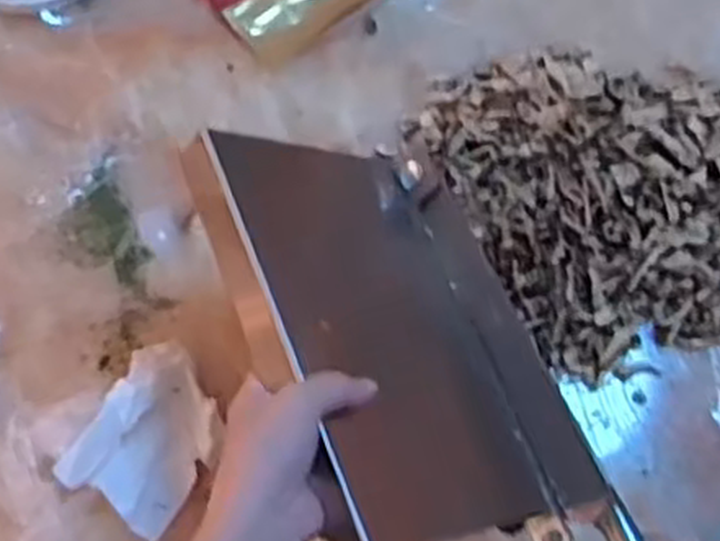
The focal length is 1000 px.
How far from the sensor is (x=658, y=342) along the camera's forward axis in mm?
751

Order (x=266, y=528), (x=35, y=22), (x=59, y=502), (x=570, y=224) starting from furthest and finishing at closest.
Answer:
(x=35, y=22)
(x=570, y=224)
(x=59, y=502)
(x=266, y=528)

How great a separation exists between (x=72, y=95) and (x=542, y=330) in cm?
41.1

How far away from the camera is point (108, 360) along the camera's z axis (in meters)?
0.722

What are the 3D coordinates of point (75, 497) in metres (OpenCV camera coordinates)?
(-0.190, 0.152, 0.657)

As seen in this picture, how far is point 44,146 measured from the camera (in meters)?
0.783

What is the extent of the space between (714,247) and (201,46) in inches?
16.99

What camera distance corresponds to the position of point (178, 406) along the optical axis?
707 millimetres

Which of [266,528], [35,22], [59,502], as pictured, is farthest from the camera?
[35,22]

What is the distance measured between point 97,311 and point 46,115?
0.171 m

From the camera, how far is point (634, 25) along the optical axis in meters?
0.859

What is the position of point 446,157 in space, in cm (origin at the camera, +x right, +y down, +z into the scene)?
(6.5, -8.5, 76.9)

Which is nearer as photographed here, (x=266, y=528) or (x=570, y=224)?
(x=266, y=528)

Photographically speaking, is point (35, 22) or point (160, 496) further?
point (35, 22)

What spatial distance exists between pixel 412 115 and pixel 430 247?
0.174 m

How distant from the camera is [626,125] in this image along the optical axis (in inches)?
30.56

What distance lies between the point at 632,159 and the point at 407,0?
0.235 metres

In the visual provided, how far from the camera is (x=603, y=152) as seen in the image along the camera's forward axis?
2.506ft

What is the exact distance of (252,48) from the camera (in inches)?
32.43

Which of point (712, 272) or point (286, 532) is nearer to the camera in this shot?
point (286, 532)

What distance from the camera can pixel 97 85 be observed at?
79.8cm

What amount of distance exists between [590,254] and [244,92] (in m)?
0.301

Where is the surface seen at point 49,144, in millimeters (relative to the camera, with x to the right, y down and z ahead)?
(-245, -99, 784)
